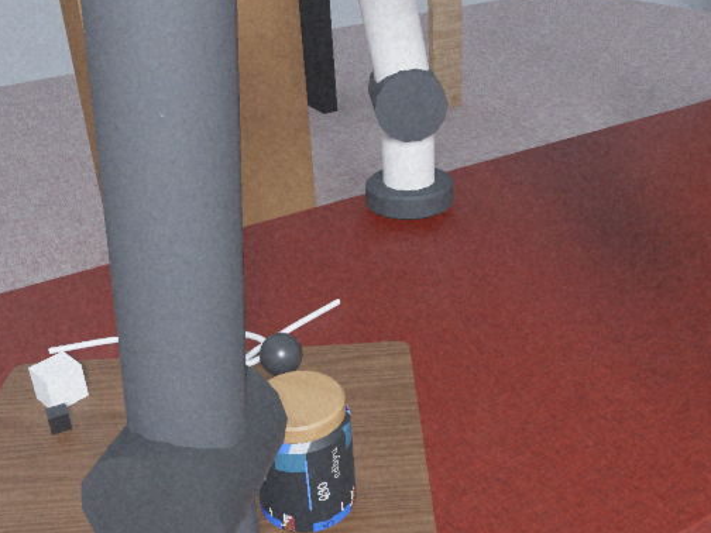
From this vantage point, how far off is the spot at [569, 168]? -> 1224 mm from the camera.
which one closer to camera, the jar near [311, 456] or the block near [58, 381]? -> The jar is closer to the camera.
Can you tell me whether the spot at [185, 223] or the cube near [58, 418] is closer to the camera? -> It's the spot at [185, 223].
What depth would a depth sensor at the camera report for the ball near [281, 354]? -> Roughly 775 mm from the viewpoint.
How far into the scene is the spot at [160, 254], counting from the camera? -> 336 mm.
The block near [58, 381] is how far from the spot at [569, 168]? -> approx 804 mm
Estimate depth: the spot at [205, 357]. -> 369 mm, roughly.
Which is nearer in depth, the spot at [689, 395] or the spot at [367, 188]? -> The spot at [689, 395] is closest.
